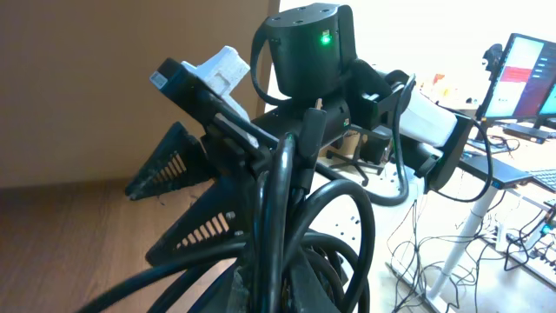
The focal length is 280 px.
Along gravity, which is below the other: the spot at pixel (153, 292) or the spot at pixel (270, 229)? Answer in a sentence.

The spot at pixel (153, 292) is lower.

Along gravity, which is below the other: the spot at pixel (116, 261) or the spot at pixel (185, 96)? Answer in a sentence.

It's the spot at pixel (116, 261).

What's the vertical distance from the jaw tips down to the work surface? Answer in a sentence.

The tips are 16.3 inches up.

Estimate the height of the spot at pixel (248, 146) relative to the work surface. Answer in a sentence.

It's 15.7 inches up.

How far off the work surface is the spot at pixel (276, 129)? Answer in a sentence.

It's 15.6 inches up.

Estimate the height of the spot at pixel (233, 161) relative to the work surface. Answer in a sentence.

Its height is 15.3 inches.

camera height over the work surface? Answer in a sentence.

It's 19.2 inches up.

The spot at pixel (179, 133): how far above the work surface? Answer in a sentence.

It's 14.9 inches up.

